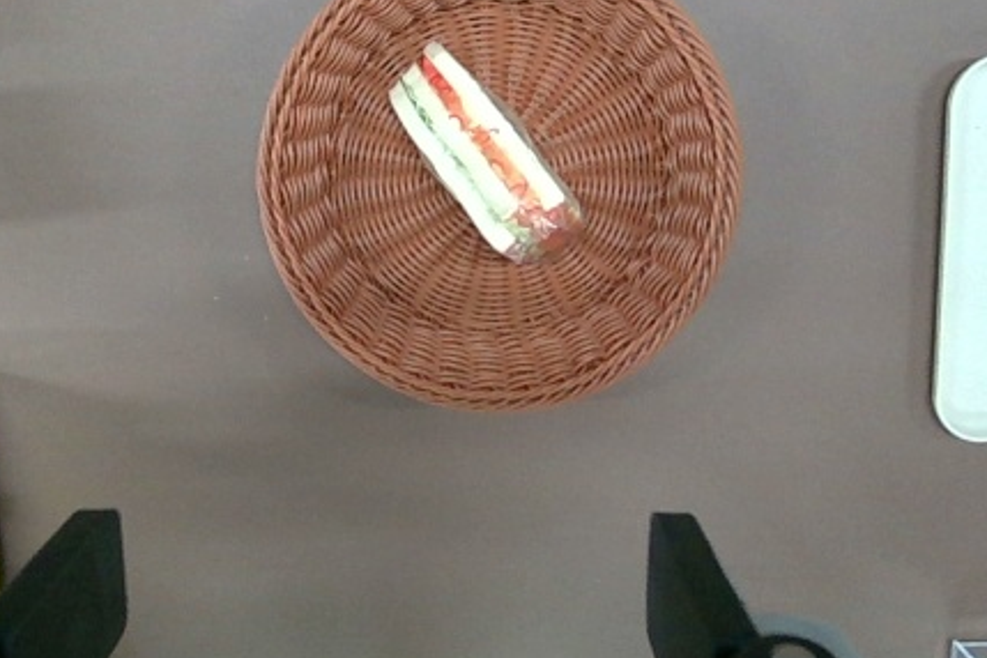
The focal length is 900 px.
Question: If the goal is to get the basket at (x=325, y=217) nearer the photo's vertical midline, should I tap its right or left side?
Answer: Left.

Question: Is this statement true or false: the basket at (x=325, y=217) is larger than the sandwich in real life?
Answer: True.

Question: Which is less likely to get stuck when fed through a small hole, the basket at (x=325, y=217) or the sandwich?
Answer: The sandwich.

